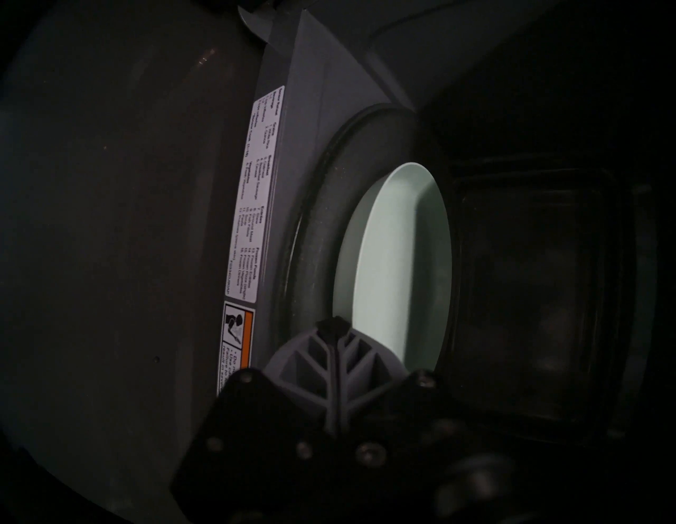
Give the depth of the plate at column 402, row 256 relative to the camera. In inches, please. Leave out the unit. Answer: 8.4
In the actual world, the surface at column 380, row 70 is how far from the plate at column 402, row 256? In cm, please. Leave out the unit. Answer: 14.8
